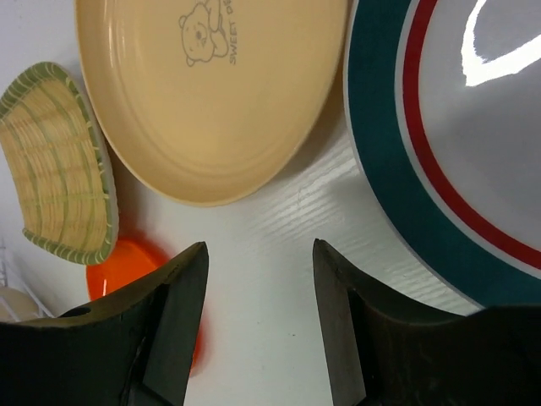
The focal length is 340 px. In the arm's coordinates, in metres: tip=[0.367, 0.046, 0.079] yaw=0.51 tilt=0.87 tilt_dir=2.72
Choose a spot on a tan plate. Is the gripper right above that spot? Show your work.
Tan plate: at (209, 89)
Spot straight below the gripper: (317, 222)
Gap right in the picture: about -0.071 m
Gap up in the picture: about 0.078 m
Picture right, in the arm's axes = (cos(yaw), sin(yaw)) = (cos(0.51), sin(0.51)) = (0.873, 0.488)
Picture up, in the arm's axes = (-sin(yaw), cos(yaw)) = (-0.488, 0.873)
Move = gap right * picture right + gap up * picture up = -0.071 * (0.873, 0.488) + 0.078 * (-0.488, 0.873) = (-0.100, 0.033) m
Goal = tip + move = (0.367, 0.046) + (-0.100, 0.033) = (0.267, 0.079) m
Distance to move = sqrt((-0.100)^2 + 0.033^2) = 0.105 m
Lined up (within 0.02 m)? 0.105 >= 0.02, so no
